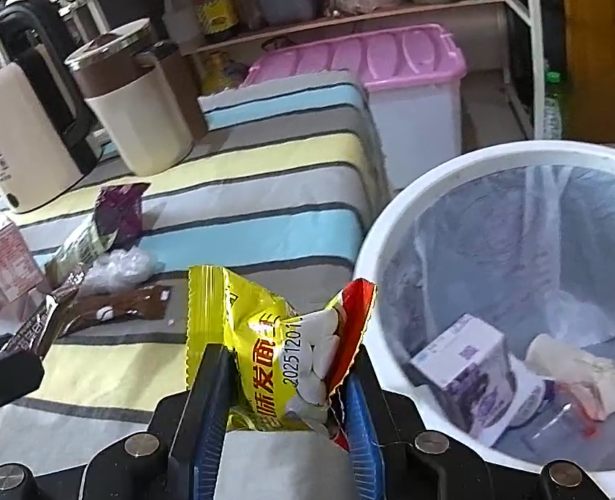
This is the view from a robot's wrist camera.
how far away is the point at (x=455, y=115) from the yellow snack packet at pixel (x=277, y=349)
(in centimetres)
It may not be in the frame, in which case answer "missing".

Approx. 93.9 cm

